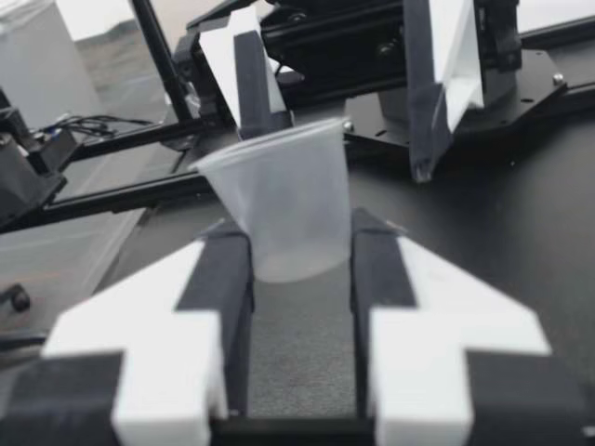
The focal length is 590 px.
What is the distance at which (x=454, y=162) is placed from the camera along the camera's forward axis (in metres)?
0.518

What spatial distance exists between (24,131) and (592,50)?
2.150 feet

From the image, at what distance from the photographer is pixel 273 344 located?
0.384 metres

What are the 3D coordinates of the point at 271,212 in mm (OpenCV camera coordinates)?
(-4, -4, 110)

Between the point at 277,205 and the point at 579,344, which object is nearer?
the point at 277,205

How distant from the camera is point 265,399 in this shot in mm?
345

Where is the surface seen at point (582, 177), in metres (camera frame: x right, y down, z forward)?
(0.216, -0.040, 0.443)

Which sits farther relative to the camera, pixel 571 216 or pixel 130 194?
pixel 130 194

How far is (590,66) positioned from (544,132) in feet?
0.461

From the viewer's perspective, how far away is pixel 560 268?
36.4 cm

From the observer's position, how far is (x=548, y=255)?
1.241ft

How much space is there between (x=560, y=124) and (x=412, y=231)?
189mm

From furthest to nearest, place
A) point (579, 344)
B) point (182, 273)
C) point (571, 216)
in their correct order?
point (571, 216) → point (579, 344) → point (182, 273)

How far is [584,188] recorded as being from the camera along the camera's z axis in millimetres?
431

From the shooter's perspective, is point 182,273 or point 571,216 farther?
point 571,216

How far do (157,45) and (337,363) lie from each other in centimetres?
52.1

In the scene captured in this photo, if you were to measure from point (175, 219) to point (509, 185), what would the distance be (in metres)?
0.313

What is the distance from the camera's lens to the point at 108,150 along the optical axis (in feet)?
2.767

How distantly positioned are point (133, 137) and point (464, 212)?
0.530 metres

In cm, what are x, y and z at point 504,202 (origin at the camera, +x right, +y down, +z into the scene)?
(15.7, -2.2, 44.4)

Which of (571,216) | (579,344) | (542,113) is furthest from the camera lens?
(542,113)

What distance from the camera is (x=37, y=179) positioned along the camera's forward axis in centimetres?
70.9

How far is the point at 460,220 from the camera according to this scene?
44.1cm
